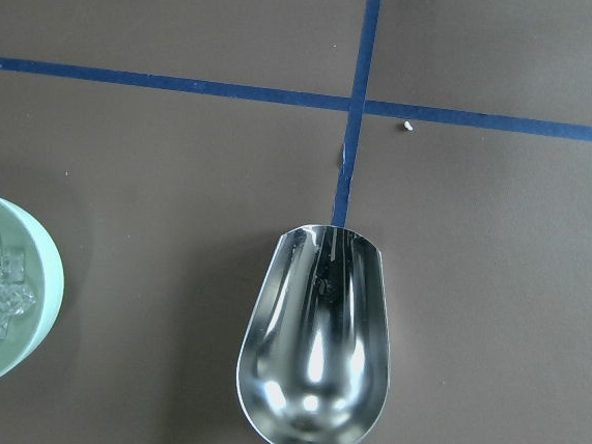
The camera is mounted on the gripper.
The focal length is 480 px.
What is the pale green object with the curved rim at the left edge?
It looks like a bowl or shallow dish, only partly in view.
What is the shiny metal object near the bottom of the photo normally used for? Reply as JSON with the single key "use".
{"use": "picking up and moving loose material such as grains or powder"}
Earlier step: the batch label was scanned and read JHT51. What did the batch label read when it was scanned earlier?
JHT51
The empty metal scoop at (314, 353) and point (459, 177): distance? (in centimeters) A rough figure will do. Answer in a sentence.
The segment joining the empty metal scoop at (314, 353) and point (459, 177) has a length of 16 cm.
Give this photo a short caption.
Shiny scoop on a brown surface with blue lines
